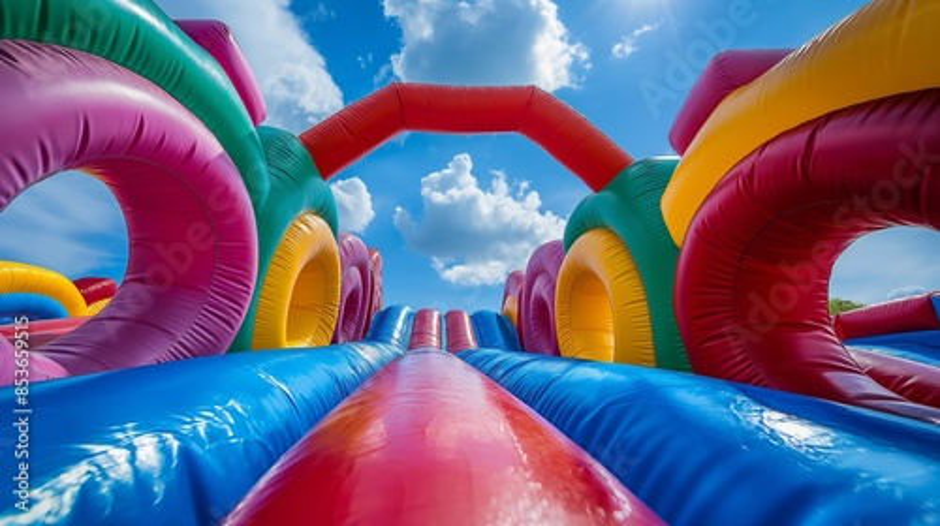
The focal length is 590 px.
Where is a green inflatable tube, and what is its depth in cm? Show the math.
Location: (284, 207)
Opposite edges: (247, 350), (299, 141)
Size in pixels = sqrt((299 - 247)**2 + (350 - 141)**2) = 215 px
True size ~ 156.0 cm
Depth = focal length * true size / size in pixels = 590 * 156.0 / 215 = 428.1 cm
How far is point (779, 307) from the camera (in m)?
2.948
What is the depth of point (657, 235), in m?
3.898
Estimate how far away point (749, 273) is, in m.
2.888
